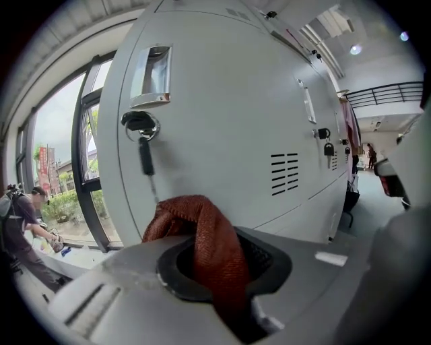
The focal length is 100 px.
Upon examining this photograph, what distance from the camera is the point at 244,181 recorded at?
0.122 meters

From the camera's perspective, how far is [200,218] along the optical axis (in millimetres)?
85

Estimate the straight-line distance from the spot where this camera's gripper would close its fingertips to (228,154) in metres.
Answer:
0.077

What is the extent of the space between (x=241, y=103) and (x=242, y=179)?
97mm

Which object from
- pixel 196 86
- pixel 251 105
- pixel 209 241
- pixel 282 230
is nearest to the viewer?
pixel 209 241

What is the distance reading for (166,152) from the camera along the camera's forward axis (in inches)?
3.67

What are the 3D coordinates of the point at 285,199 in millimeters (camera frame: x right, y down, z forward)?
(115, 42, 151)

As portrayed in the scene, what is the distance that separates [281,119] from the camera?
13.1 cm

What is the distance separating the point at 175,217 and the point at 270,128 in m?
0.160

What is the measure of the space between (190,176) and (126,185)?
68mm

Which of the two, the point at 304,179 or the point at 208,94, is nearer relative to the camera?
the point at 208,94

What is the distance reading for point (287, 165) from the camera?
0.143 m

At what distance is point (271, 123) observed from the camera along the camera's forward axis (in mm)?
126

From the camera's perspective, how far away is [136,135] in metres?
0.081

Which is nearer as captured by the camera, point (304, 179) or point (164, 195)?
point (164, 195)

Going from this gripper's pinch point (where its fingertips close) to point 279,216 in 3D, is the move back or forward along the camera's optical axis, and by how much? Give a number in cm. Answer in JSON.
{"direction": "forward", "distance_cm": 4.2}

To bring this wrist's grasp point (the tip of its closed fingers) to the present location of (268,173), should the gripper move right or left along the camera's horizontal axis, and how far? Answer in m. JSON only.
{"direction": "right", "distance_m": 0.062}

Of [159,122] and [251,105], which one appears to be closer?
[159,122]

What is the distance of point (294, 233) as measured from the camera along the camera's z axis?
180 mm

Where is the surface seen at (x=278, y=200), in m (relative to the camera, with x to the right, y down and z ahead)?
(0.096, 0.041, 0.145)

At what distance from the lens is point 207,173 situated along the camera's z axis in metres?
0.108

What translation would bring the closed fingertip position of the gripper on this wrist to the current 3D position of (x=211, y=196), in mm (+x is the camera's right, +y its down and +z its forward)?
(-15, -29, 2)

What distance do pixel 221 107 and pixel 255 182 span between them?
102 mm

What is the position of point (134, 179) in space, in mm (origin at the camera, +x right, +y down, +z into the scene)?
(-84, 5, 86)

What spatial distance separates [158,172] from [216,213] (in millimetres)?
71

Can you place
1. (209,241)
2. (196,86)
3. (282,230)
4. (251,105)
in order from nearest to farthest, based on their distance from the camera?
(209,241) < (196,86) < (251,105) < (282,230)
